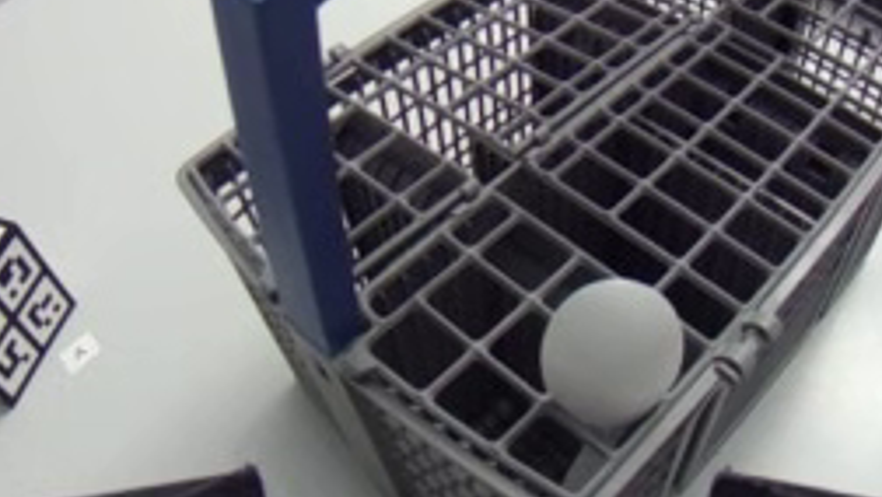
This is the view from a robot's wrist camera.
(1) Let's figure out how wide the white utensil near (617, 351) is. (in centimeters)
Solution: roughly 2.9 cm
(2) Could you tell me how far apart the basket near (554, 106) and the white utensil near (617, 351) really are? (in centimeters)
Solution: roughly 9.6 cm
(3) I'm trying to tell which is farther from the camera, the basket near (554, 106) or the white utensil near (617, 351).
Solution: the basket
